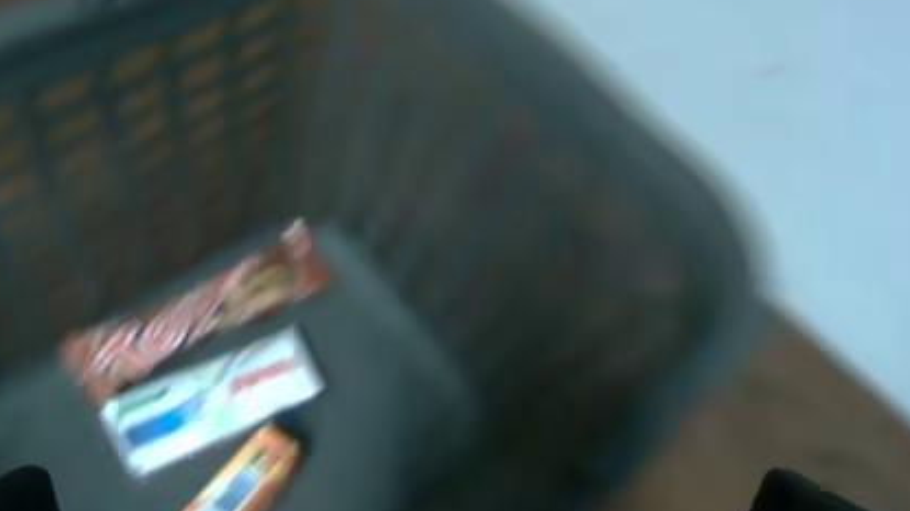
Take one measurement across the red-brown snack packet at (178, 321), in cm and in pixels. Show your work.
Actual size: about 18.2 cm
Opposite edges: (76, 375), (315, 250)
Size in the image = sqrt((315 - 76)^2 + (375 - 250)^2) = 270 px
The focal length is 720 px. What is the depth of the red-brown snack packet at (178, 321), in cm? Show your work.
Distance = focal length * actual size / size in the image = 720 * 18.2 / 270 = 48.5 cm
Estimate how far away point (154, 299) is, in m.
0.49
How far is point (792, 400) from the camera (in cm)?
61.5
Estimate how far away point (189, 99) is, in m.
0.39
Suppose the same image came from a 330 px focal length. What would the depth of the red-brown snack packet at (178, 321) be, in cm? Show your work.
Distance = focal length * actual size / size in the image = 330 * 18.2 / 270 = 22.2 cm
